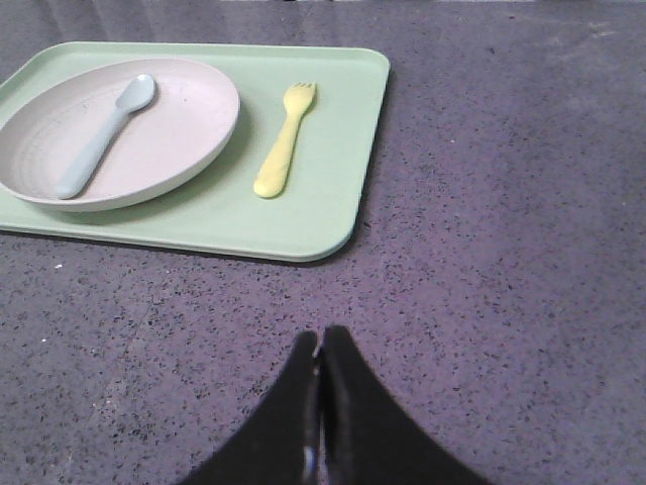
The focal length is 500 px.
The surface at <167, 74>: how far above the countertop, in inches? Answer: 0.7
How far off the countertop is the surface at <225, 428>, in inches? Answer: 0.0
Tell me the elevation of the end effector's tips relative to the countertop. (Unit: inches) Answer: 5.6
